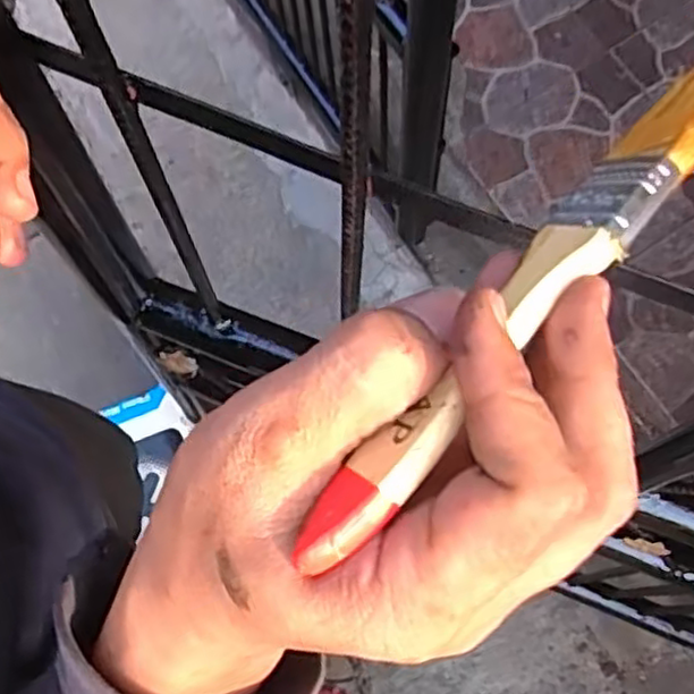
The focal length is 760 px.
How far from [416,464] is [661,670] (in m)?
1.376

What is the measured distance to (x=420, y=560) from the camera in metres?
0.146

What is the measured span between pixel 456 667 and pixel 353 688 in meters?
0.218

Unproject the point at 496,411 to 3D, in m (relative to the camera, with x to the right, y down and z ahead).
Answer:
(0.029, 0.013, 0.147)

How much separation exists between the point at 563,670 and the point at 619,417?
131.2 centimetres

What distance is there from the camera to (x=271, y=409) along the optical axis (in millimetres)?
157

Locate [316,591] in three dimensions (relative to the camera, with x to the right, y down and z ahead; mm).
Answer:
(-6, 50, 153)

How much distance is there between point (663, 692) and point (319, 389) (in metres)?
1.388

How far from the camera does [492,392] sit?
0.485ft

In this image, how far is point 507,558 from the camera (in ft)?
0.467

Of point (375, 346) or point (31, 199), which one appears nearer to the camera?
point (375, 346)

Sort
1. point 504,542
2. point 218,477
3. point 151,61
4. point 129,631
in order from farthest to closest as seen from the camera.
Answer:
point 151,61 → point 129,631 → point 218,477 → point 504,542

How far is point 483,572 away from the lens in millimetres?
144

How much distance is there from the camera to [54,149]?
472 millimetres

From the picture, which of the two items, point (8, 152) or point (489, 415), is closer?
point (489, 415)

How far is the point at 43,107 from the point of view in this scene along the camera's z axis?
1.456 feet

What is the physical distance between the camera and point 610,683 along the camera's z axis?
1290mm

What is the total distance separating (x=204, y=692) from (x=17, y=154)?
15.2 cm

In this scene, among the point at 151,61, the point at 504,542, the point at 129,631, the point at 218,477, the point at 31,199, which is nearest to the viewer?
the point at 504,542

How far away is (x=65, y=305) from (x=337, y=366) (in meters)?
1.739

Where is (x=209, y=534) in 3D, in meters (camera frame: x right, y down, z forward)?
(-0.030, 0.041, 0.164)

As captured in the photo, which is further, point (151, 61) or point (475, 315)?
point (151, 61)

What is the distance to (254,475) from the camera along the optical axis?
15.9 cm
